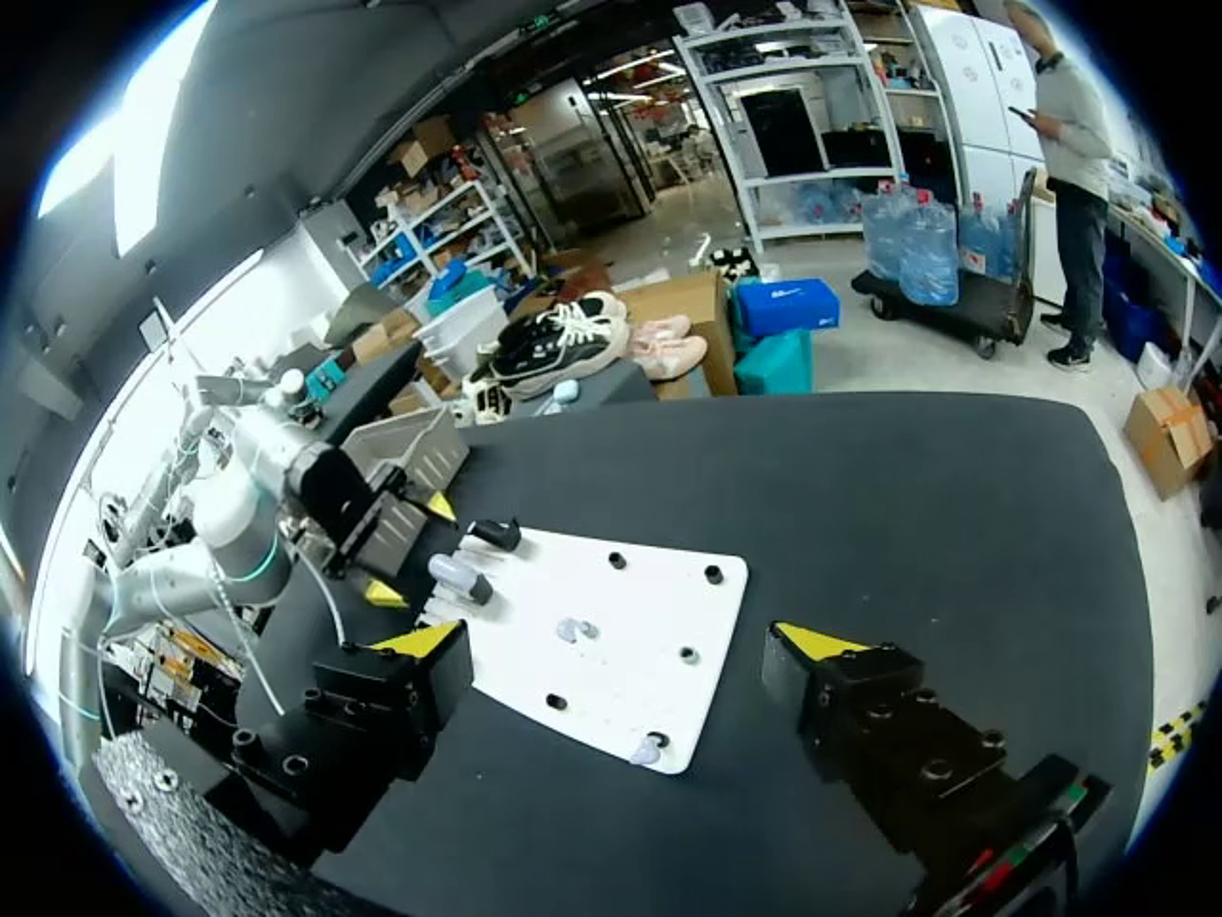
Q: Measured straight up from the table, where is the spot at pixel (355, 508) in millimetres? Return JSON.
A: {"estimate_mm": 121}
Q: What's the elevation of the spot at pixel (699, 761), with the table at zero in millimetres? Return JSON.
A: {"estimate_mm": 0}
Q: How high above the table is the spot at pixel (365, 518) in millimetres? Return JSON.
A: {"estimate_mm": 107}
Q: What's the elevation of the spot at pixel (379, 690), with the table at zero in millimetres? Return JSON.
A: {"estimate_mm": 217}
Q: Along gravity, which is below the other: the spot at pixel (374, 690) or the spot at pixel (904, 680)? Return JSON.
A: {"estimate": "spot at pixel (904, 680)"}
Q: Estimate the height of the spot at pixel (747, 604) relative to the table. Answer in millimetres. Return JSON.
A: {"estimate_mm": 0}
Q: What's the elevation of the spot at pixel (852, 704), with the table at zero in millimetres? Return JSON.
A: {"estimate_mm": 186}
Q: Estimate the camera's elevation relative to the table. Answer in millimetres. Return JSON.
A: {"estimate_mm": 265}
